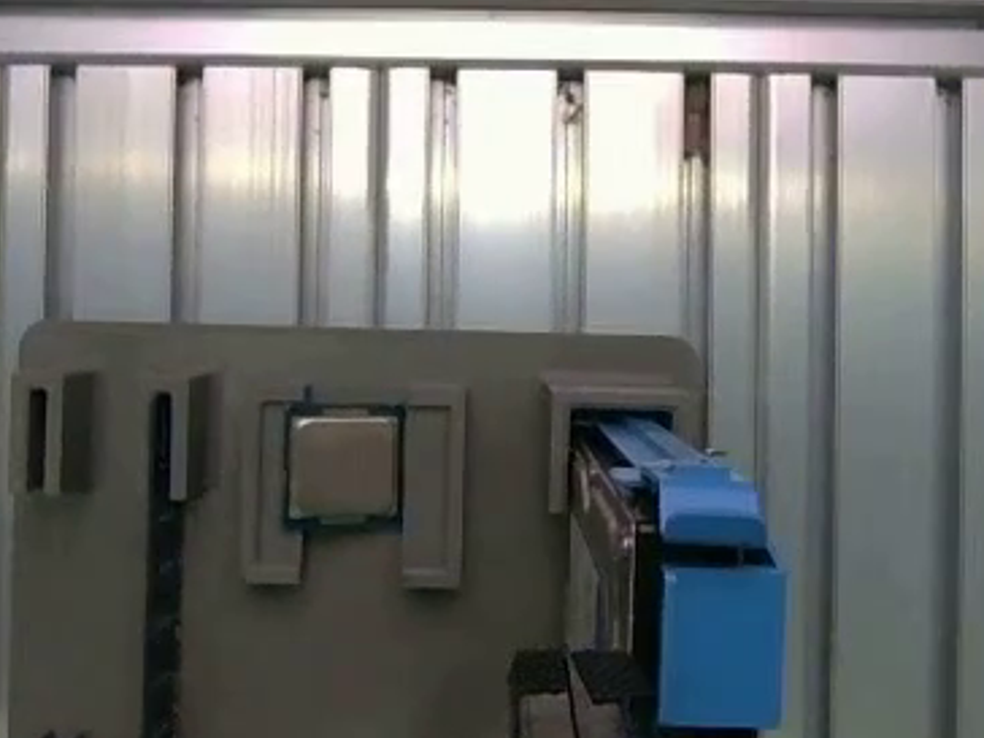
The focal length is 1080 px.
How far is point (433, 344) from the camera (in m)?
0.327
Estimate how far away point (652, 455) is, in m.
0.237
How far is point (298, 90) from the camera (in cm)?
33.8
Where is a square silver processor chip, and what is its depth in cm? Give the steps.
Pixel: (339, 450)
Opposite edges: (343, 412), (343, 523)
Apparent size = 523 - 412 = 111 px
True size: about 3.3 cm
Depth = focal length * true size / apparent size = 1080 * 3.3 / 111 = 32.1 cm
